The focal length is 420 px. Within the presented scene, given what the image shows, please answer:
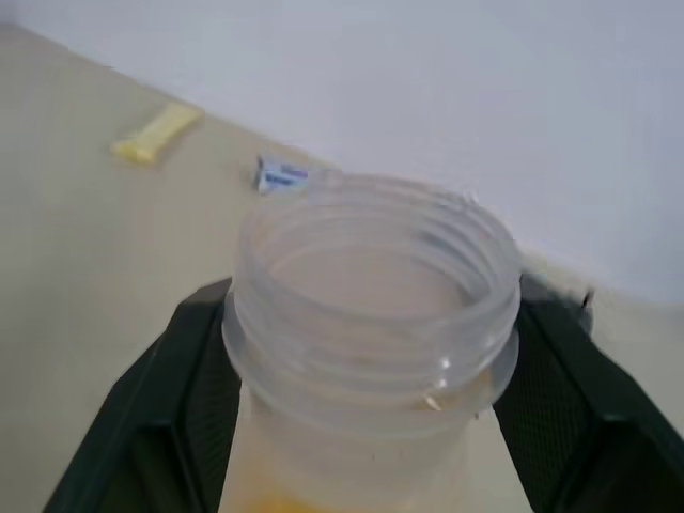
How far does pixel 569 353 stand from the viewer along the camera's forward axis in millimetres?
65

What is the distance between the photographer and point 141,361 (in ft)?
0.21

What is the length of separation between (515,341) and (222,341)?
0.166ft

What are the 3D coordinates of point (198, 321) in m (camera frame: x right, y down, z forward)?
(-0.023, 0.011, 0.071)

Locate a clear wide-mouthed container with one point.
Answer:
(368, 352)

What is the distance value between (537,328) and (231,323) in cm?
5.2

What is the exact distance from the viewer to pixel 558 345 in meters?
0.07

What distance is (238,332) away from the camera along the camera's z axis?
72 millimetres

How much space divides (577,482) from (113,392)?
7.1 cm

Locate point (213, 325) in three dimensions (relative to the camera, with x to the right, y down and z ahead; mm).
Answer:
(-20, 12, 70)

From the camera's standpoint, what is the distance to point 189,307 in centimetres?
7.5

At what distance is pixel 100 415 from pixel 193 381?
0.045 feet

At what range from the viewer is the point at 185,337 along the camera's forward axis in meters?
0.07

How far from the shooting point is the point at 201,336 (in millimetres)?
68

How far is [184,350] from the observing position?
0.07 metres
